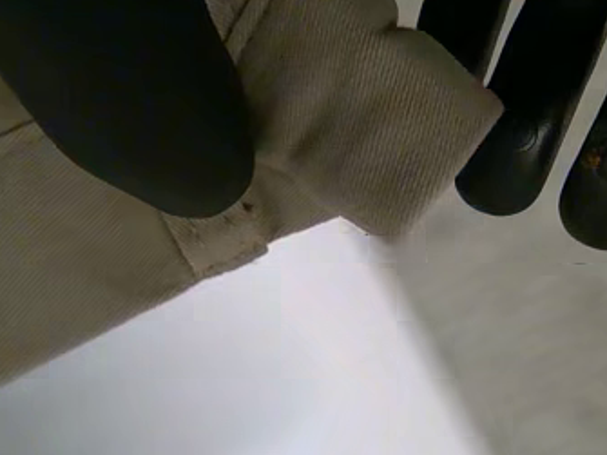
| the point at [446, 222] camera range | 62.4 cm |
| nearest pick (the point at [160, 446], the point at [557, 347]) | The point at [160, 446] |
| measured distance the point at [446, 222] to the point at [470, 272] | 4.9 cm |
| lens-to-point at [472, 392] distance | 62.6 cm |
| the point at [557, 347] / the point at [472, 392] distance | 8.9 cm |
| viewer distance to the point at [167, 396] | 38.0 cm |
